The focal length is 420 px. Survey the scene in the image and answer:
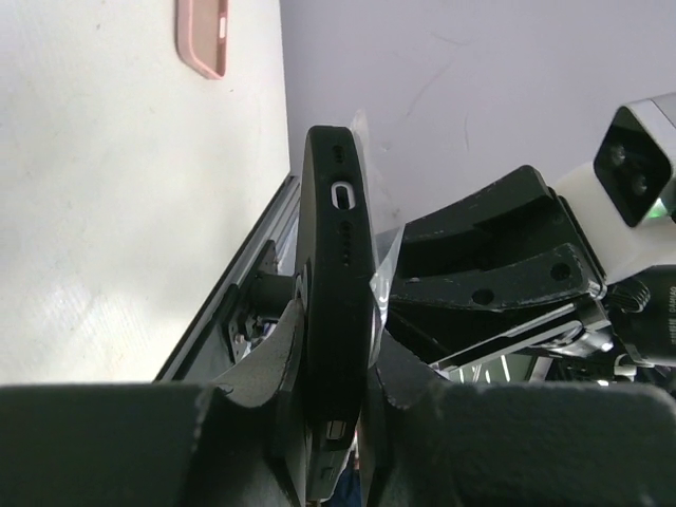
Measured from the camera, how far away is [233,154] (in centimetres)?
48.3

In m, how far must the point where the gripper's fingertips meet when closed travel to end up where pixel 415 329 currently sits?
0.057

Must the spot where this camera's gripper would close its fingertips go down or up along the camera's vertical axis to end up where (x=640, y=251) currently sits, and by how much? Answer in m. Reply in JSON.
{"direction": "up", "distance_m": 0.021}

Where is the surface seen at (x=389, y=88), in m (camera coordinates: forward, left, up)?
(0.686, -0.080, 0.285)

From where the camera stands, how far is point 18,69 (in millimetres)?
200

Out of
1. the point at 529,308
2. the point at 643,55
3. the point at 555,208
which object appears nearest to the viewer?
the point at 529,308

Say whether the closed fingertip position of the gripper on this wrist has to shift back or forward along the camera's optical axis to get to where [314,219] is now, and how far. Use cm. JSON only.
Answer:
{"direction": "back", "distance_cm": 4.1}

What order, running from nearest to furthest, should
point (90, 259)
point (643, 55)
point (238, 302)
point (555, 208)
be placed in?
point (555, 208) → point (90, 259) → point (238, 302) → point (643, 55)

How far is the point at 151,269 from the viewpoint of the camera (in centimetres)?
33.4

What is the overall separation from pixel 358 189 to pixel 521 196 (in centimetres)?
12.5

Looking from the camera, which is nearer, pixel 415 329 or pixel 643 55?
pixel 415 329

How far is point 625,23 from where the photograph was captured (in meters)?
0.592

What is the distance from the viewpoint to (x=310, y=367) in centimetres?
10.2

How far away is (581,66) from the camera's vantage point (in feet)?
2.066

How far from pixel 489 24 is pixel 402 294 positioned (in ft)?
1.968

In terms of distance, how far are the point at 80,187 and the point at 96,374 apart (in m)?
0.124

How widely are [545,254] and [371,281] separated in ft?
0.388

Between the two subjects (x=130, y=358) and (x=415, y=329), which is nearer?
(x=415, y=329)

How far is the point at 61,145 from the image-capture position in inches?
9.05

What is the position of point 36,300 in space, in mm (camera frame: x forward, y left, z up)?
(222, 165, -22)

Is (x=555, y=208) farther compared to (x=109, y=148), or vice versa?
(x=109, y=148)

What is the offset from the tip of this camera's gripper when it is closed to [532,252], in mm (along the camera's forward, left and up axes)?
(51, -95, 21)

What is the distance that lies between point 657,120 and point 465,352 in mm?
124

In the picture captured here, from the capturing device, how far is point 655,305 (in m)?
0.216

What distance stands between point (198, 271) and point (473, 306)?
0.314m

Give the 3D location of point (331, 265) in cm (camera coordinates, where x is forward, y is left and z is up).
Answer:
(10.1, 0.2, -0.1)

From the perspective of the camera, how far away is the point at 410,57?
65.7cm
